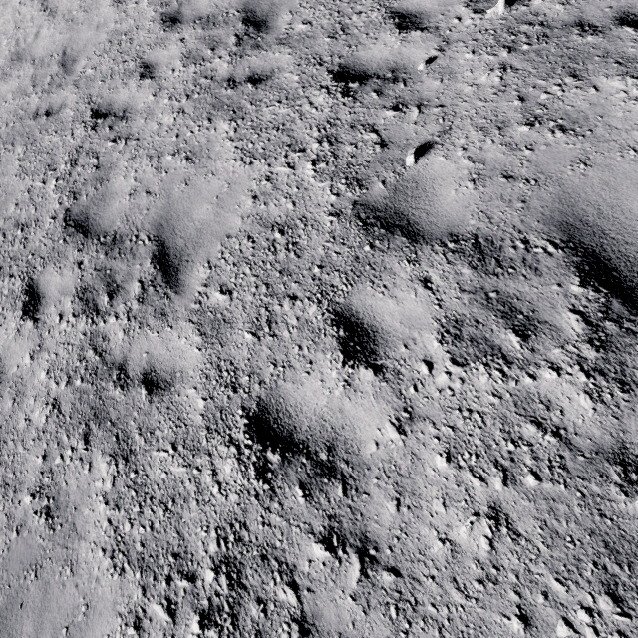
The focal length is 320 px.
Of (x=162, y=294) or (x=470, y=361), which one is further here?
(x=162, y=294)

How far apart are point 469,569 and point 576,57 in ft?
14.9

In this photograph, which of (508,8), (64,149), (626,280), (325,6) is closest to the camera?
(626,280)

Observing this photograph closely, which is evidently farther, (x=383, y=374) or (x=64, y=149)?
(x=64, y=149)

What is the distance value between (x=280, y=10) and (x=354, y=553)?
6733mm

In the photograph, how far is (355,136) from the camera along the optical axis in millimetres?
3486

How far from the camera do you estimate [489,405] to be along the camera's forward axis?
2.26 meters

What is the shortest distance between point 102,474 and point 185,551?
1111 millimetres

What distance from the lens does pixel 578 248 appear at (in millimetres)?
2461

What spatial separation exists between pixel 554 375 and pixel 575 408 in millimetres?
233

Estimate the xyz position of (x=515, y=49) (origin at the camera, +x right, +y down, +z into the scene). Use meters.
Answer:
(2.06, -2.82, 3.33)

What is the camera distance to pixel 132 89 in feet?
16.9

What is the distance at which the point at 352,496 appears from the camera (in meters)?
2.30

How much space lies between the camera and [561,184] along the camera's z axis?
2678 millimetres

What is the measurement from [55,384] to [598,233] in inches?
207

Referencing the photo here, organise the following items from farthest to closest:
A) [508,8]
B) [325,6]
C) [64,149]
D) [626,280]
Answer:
1. [64,149]
2. [325,6]
3. [508,8]
4. [626,280]

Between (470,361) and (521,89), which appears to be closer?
(470,361)

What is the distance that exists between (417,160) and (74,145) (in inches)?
209

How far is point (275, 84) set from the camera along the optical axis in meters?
4.18

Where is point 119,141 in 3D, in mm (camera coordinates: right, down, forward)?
(-2959, -2634, 4723)

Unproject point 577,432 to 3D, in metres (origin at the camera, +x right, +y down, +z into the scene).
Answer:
(1.68, 0.73, 2.07)

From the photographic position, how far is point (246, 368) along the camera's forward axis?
288cm

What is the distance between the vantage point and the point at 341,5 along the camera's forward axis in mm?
4391
